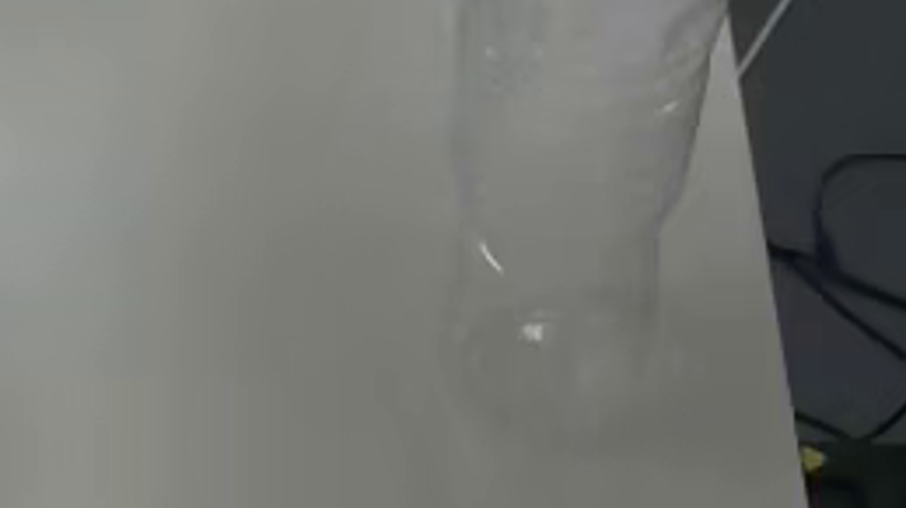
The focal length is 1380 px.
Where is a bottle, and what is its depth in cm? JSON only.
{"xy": [592, 15], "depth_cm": 30.9}
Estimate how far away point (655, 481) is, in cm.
43.0
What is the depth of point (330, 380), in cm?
44.2
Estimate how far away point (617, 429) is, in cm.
44.0
